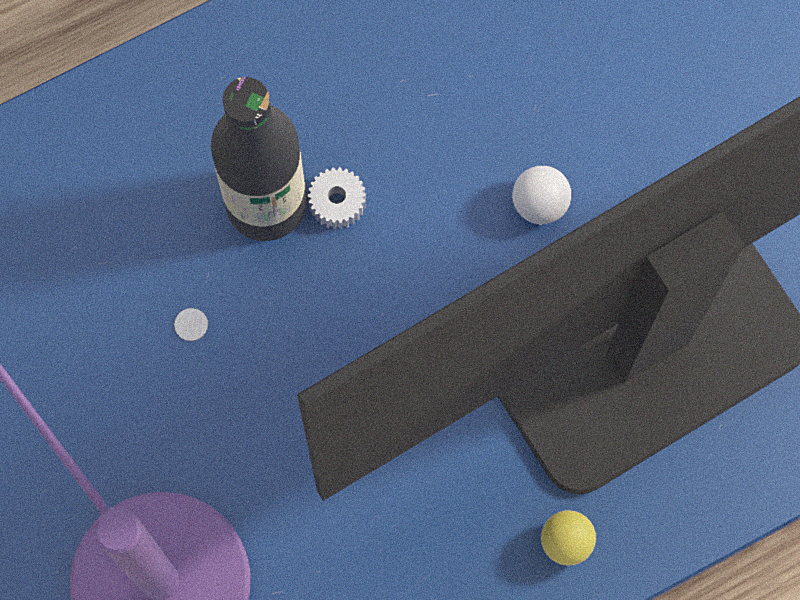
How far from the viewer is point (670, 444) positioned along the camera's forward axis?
161.1 centimetres

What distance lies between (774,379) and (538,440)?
0.18 metres

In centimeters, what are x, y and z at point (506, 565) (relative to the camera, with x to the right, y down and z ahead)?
(7.6, 18.9, 159.4)

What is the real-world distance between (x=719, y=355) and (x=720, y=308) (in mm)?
35

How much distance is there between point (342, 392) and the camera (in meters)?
1.22

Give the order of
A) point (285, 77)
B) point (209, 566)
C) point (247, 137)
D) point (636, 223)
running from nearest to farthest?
point (636, 223) → point (247, 137) → point (209, 566) → point (285, 77)

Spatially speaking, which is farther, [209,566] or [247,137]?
[209,566]

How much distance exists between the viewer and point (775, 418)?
5.315 ft

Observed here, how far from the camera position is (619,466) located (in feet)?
5.25

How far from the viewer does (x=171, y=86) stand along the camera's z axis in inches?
66.16

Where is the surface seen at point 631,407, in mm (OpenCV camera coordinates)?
(167, 77, 1612)

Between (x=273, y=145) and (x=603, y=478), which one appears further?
(x=603, y=478)

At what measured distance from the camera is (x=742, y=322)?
1627 mm

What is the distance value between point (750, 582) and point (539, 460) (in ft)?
2.42

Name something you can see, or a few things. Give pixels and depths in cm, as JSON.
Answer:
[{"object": "bottle", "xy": [258, 163], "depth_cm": 149.7}, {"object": "ball", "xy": [541, 195], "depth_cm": 161.7}]

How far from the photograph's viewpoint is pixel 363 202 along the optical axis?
1.64 m

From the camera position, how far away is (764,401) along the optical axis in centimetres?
162.3

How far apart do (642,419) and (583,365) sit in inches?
2.26
